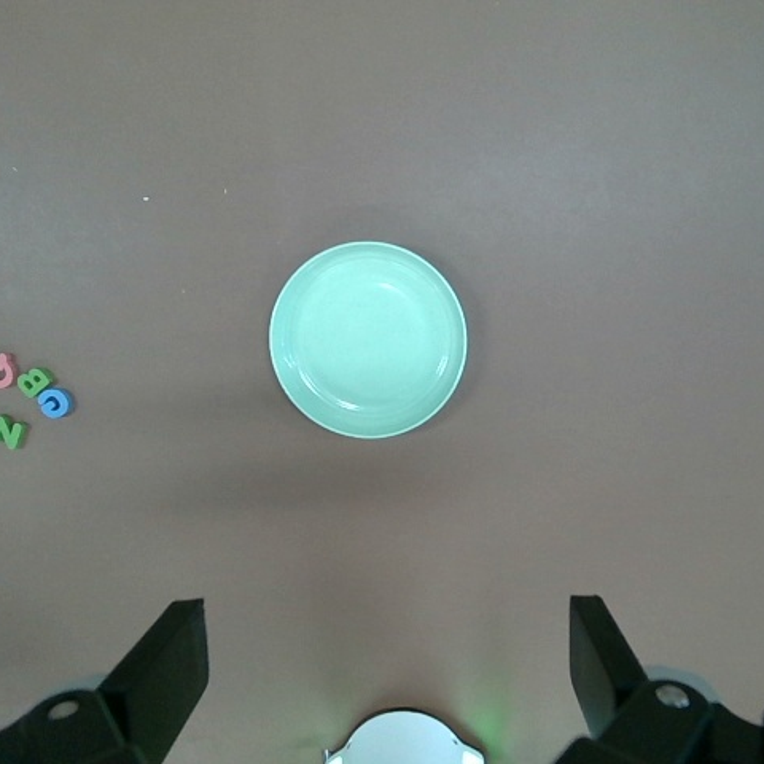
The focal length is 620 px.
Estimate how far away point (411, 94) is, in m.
0.59
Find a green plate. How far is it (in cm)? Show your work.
Pixel: (366, 327)
Edges: (269, 339), (467, 339)
Apparent size = 467 - 269 = 198 px
Actual size ~ 19.8 cm
Distance from the camera = focal length * actual size / apparent size = 620 * 19.8 / 198 = 62.0 cm
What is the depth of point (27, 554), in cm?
69.1
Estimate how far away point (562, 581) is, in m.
0.69
